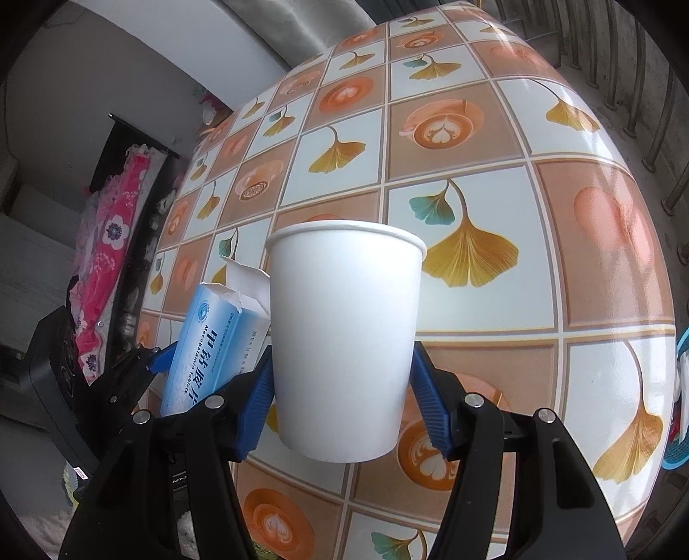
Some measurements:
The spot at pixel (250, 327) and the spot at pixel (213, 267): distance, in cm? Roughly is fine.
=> The distance is about 12 cm.
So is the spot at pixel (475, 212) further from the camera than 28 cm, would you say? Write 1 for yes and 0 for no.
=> 0
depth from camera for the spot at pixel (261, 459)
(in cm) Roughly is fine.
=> 15 cm or so.
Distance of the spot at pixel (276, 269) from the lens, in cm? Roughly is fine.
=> Maybe 10 cm.
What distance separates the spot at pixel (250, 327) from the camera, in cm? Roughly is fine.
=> 16 cm, roughly.
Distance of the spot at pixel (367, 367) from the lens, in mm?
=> It's 86 mm away.
